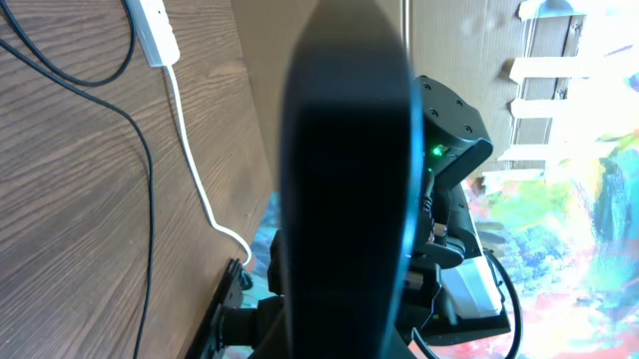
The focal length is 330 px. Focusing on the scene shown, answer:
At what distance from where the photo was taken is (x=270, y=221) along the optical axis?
3.813ft

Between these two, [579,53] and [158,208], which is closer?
[158,208]

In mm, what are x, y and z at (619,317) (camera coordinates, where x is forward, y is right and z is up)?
(1281, 1189, -547)

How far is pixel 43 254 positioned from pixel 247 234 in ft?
1.685

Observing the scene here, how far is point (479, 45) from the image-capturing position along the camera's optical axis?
2.771 ft

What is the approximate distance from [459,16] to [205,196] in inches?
29.64

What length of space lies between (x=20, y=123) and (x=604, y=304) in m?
1.757

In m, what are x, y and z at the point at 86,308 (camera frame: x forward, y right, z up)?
(0.340, -0.248, -0.136)

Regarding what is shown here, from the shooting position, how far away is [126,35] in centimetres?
43.1

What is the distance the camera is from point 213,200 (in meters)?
0.643

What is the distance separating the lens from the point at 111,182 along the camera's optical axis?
38.8cm

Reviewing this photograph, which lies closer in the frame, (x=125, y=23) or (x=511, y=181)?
(x=125, y=23)

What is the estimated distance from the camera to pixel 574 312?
1.275 meters

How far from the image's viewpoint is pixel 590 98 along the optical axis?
89.5 centimetres

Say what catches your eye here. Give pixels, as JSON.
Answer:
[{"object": "phone", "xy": [343, 179]}]

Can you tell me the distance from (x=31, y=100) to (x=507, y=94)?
39.71 inches

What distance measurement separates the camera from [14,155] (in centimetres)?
28.2

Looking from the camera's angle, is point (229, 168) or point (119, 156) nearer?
point (119, 156)
